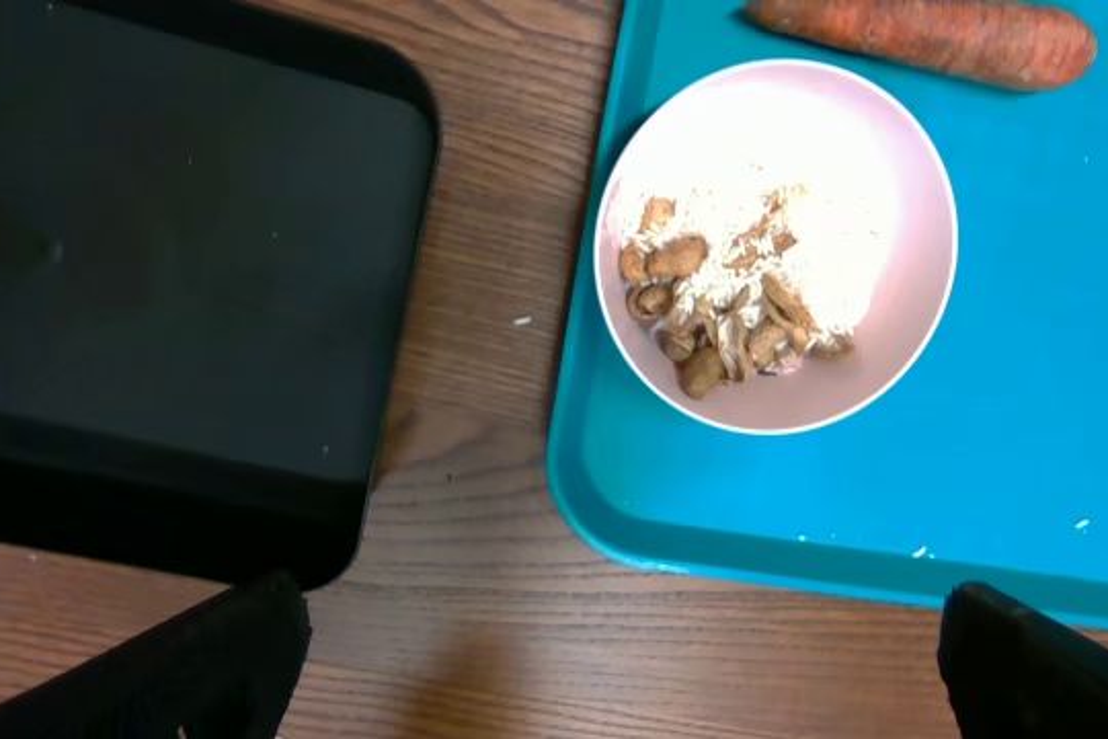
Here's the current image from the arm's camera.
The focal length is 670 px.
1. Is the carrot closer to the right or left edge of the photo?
right
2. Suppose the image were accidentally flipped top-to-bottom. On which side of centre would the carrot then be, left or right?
right
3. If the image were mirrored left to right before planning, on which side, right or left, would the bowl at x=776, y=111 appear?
left
